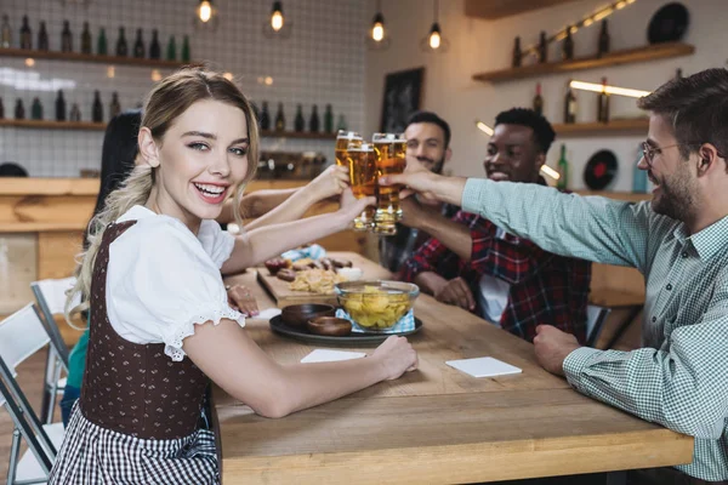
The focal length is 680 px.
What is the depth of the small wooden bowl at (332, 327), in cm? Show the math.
Opposite edges: (307, 324), (352, 328)
Actual size ≈ 10.8 cm
Apparent size = √((352 - 307)² + (328 - 324)²) = 45 px
Depth = focal length × actual size / apparent size = 680 × 10.8 / 45 = 163.2 cm
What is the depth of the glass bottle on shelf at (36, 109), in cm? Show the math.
Opposite edges: (36, 97), (36, 120)
Actual size ≈ 20.3 cm
Apparent size = 120 - 97 = 23 px
Depth = focal length × actual size / apparent size = 680 × 20.3 / 23 = 600.2 cm
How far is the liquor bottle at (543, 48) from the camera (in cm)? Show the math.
Opposite edges: (543, 31), (541, 63)
Actual size ≈ 21.4 cm
Apparent size = √((543 - 541)² + (63 - 31)²) = 32 px
Depth = focal length × actual size / apparent size = 680 × 21.4 / 32 = 454.7 cm
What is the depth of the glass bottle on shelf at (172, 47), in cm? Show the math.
Opposite edges: (171, 34), (171, 60)
Actual size ≈ 24.3 cm
Apparent size = 60 - 34 = 26 px
Depth = focal length × actual size / apparent size = 680 × 24.3 / 26 = 635.5 cm
